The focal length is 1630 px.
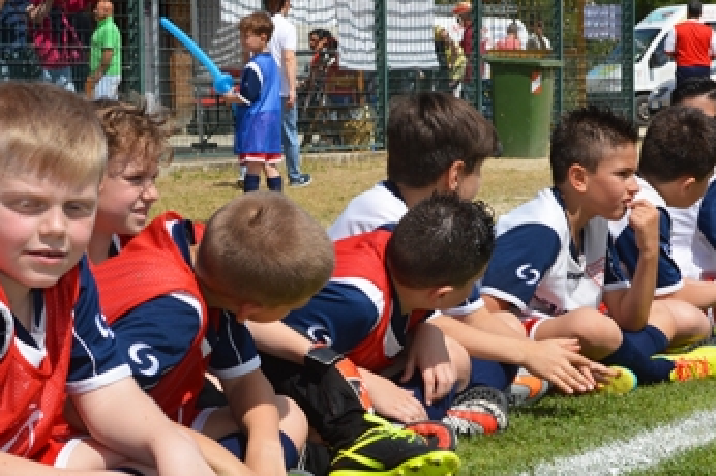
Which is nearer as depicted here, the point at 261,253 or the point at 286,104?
the point at 261,253

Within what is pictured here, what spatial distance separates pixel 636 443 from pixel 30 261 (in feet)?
7.68

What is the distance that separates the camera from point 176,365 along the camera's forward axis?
4.16 meters

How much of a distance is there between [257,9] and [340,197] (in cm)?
395

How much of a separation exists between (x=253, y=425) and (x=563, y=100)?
1988 cm

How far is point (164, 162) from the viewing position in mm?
5001

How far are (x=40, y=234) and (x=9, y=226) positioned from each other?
64 mm

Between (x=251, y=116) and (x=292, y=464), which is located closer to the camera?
(x=292, y=464)

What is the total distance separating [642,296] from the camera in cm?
617

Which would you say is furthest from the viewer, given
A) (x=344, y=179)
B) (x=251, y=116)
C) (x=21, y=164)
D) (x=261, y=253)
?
(x=344, y=179)

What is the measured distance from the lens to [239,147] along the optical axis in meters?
14.7

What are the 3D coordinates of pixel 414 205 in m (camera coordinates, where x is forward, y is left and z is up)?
(5.17, -0.18, 0.10)

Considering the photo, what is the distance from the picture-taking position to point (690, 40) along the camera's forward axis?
72.6ft

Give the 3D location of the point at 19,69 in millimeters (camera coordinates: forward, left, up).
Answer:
(15792, 3207, 1600)

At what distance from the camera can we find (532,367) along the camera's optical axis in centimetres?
533

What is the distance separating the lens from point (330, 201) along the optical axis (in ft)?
49.6

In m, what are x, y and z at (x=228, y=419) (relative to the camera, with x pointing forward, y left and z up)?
(4.49, 0.35, -0.50)

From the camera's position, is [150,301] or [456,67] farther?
[456,67]

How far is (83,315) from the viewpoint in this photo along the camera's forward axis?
146 inches

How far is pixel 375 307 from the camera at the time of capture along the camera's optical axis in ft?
16.3

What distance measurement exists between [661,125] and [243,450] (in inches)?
129

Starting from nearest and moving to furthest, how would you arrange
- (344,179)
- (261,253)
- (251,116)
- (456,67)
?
(261,253) → (251,116) → (344,179) → (456,67)

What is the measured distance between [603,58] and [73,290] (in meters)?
22.0
